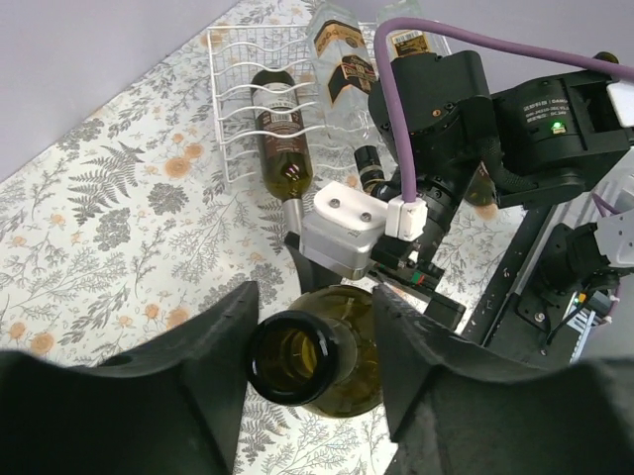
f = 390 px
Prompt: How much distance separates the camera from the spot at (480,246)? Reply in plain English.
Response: Around 648 millimetres.

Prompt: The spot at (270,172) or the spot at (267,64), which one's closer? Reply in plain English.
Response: the spot at (270,172)

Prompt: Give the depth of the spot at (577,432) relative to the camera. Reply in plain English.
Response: I'd say 36 millimetres.

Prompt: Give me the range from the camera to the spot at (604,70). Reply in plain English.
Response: Its depth is about 249 millimetres.

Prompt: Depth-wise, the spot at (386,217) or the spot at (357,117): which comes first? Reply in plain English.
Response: That would be the spot at (386,217).

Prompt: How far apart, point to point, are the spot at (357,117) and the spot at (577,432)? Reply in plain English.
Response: It's about 468 millimetres.

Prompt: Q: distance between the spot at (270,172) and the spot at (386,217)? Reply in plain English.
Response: roughly 373 millimetres

